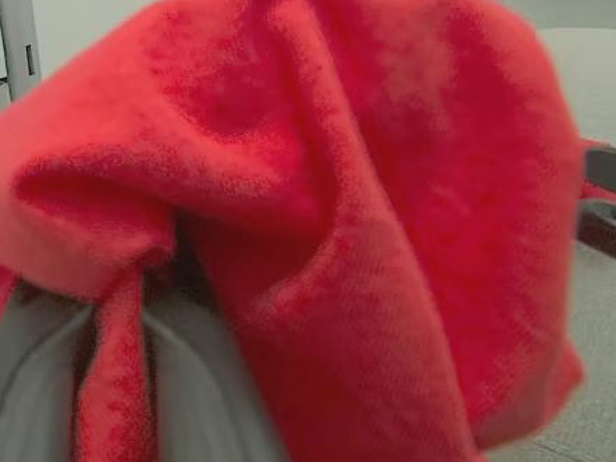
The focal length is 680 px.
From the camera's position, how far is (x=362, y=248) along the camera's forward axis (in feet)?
0.271

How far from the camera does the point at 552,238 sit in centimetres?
8.9

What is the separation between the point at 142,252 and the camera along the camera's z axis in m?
0.077

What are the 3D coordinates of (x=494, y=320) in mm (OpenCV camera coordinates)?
(21, 10, 91)

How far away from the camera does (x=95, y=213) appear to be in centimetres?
7.6

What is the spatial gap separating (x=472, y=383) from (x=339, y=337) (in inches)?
0.74

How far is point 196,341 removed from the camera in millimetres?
77

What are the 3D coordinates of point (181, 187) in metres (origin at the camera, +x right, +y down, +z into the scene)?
(-0.014, -0.005, 0.076)

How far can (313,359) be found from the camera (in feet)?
0.282

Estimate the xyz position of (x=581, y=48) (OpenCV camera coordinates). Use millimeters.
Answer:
(408, -285, 1189)

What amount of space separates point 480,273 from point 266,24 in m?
0.039

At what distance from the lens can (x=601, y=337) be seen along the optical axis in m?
0.513

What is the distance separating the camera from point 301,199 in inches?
3.20

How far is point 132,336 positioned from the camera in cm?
7.7
